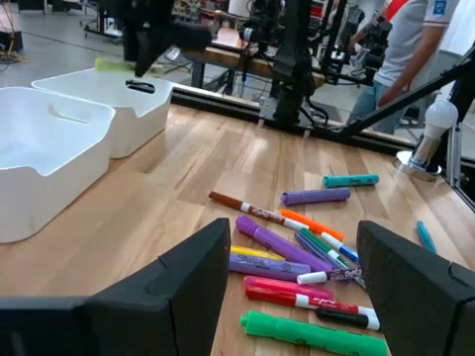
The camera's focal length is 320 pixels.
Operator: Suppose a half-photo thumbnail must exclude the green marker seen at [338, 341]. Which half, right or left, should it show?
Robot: left
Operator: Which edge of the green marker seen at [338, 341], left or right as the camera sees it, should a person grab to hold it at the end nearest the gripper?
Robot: left
